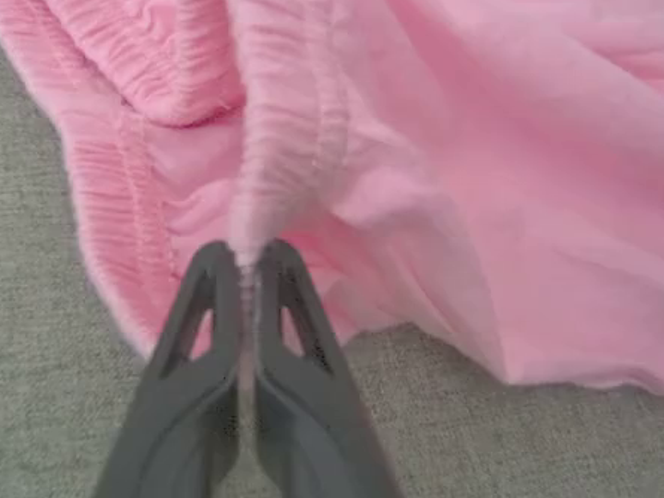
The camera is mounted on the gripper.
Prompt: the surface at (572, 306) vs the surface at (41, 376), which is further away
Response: The surface at (572, 306) sits farther back.

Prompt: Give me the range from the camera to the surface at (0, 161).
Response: The camera is 16.0 centimeters from the surface at (0, 161).

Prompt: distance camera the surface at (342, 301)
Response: Close to 15.9 centimeters.

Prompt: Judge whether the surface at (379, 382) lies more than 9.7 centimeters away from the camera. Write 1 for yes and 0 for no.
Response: 1

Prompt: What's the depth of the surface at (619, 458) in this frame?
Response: The depth is 18.2 centimeters.

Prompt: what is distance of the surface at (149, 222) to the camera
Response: Close to 15.6 centimeters.

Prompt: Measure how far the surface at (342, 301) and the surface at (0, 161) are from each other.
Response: About 8.2 centimeters.

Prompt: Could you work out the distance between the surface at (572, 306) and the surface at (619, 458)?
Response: roughly 3.6 centimeters

